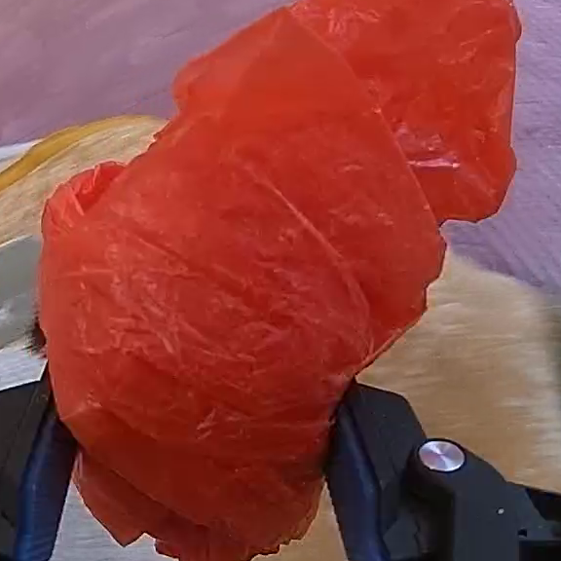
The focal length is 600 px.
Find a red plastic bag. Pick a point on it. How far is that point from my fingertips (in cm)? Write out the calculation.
Where the fingertips would meet: pixel (208, 362), depth ≈ 12.9 cm
Red plastic bag: pixel (222, 279), depth ≈ 8.1 cm
Ahead = object depth - fingertip depth = 8.1 - 12.9 = -4.8 cm
Right of the fingertips ≈ 0.1 cm
Down from the fingertips ≈ -2.5 cm
Straight-line distance = sqrt(ahead^2 + right^2 + down^2) = sqrt((-4.8)^2 + 0.1^2 + (-2.5)^2) = 5.4 cm
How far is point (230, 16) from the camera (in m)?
0.787
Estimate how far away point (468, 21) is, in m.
0.091
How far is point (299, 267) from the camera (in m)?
0.081
